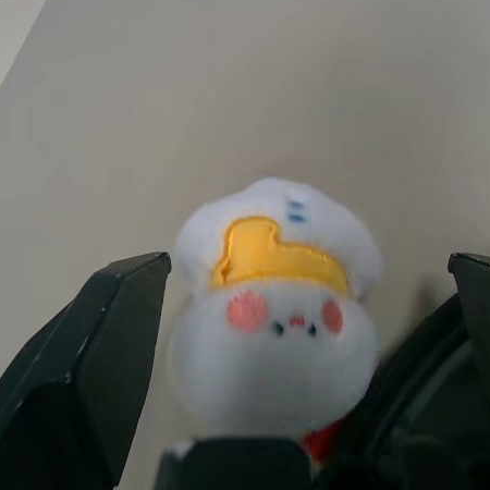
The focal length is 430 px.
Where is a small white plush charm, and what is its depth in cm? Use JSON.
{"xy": [274, 343], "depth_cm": 9.9}
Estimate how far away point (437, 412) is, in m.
0.106
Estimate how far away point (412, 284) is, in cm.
12.8
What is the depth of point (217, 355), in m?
0.100
